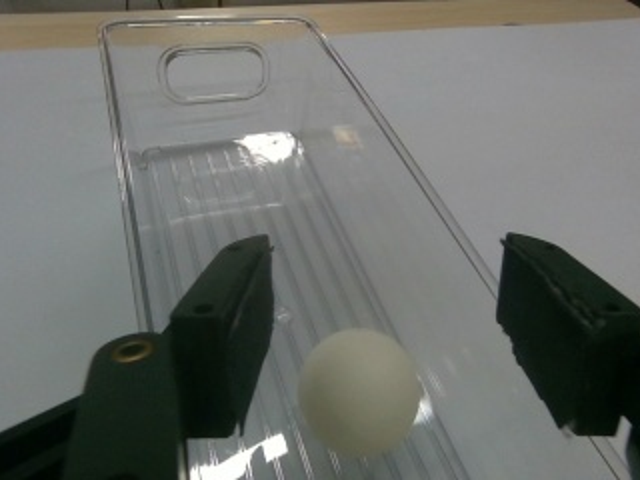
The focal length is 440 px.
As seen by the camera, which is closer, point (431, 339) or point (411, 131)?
point (431, 339)

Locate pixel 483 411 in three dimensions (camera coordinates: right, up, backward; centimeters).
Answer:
(7.0, -7.3, -18.1)

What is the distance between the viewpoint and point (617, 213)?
26.9cm

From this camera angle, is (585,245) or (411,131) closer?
(585,245)

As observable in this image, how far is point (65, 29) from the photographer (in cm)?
35.4

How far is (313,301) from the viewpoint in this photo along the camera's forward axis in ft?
0.670

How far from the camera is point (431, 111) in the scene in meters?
0.313

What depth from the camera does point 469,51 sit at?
377 millimetres

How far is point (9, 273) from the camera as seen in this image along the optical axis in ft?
0.651

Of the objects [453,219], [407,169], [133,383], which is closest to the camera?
[133,383]

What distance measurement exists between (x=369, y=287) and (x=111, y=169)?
154mm

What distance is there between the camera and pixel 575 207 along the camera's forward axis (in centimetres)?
26.8

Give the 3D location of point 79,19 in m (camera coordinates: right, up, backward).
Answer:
(-0.197, 0.181, -0.365)

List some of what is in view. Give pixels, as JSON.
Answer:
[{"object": "long clear plastic tray", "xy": [121, 151]}, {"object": "small white ball", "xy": [361, 393]}]

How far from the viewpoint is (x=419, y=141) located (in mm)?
290

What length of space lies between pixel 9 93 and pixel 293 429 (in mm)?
260

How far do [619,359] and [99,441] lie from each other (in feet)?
0.246

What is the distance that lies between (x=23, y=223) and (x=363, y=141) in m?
0.192
